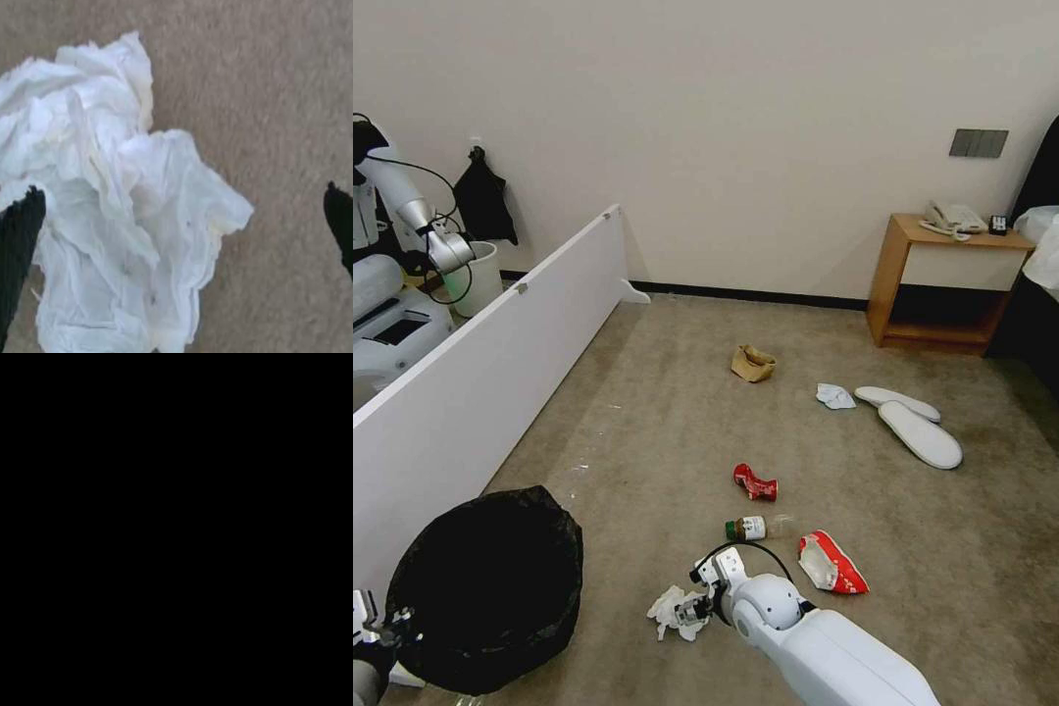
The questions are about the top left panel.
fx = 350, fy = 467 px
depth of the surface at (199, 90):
15.6 centimeters
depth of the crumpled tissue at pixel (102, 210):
13.1 centimeters
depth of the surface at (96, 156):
13.3 centimeters
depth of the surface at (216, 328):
14.0 centimeters
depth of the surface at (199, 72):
15.8 centimeters
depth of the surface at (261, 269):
14.3 centimeters
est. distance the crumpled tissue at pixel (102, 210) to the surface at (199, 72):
6.5 centimeters
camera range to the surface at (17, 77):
14.2 centimeters
